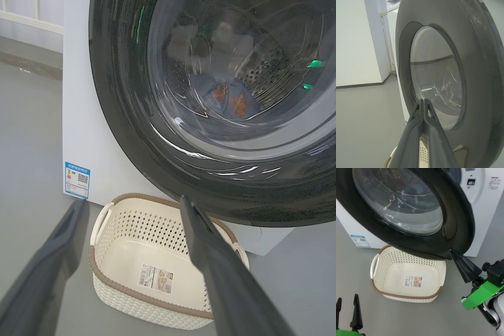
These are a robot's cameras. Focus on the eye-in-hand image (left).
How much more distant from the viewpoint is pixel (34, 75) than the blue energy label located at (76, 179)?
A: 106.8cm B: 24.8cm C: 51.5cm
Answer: C
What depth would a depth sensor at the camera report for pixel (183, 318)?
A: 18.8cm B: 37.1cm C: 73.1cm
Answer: B
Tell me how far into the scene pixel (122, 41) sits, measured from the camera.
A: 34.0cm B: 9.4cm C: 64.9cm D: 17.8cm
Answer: A
